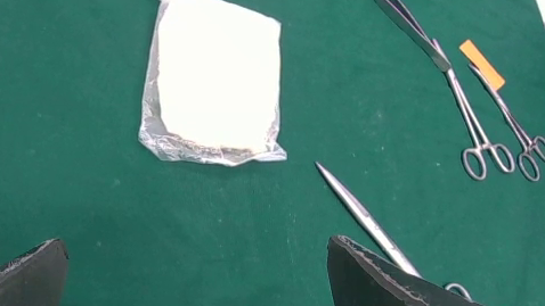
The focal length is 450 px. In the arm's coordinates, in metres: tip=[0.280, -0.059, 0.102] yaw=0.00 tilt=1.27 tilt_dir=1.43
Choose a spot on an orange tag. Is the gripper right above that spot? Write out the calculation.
Orange tag: at (469, 48)
Spot straight below the gripper: (132, 283)
Error right in the image: about 0.323 m
Error up in the image: about 0.250 m
Image right, in the arm's axes = (cos(yaw), sin(yaw)) = (cos(0.00), sin(0.00)) = (1.000, 0.000)
Image up, in the arm's axes = (-sin(yaw), cos(yaw)) = (0.000, 1.000)
Move = error right * image right + error up * image up = 0.323 * (1.000, 0.000) + 0.250 * (0.000, 1.000) = (0.323, 0.250) m
Target = tip + move = (0.280, -0.059) + (0.323, 0.250) = (0.603, 0.191) m
Length of the move = sqrt(0.323^2 + 0.250^2) = 0.408 m
Lined up (within 0.02 m)? 0.408 >= 0.02, so no
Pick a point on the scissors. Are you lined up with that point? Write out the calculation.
Scissors: at (352, 204)
Spot straight below the gripper: (132, 283)
Error right in the image: about 0.148 m
Error up in the image: about 0.061 m
Image right, in the arm's axes = (cos(yaw), sin(yaw)) = (cos(0.00), sin(0.00)) = (1.000, 0.000)
Image up, in the arm's axes = (-sin(yaw), cos(yaw)) = (0.000, 1.000)
Move = error right * image right + error up * image up = 0.148 * (1.000, 0.000) + 0.061 * (0.000, 1.000) = (0.148, 0.061) m
Target = tip + move = (0.280, -0.059) + (0.148, 0.061) = (0.428, 0.002) m
Length of the move = sqrt(0.148^2 + 0.061^2) = 0.160 m
Lined up (within 0.02 m)? 0.160 >= 0.02, so no
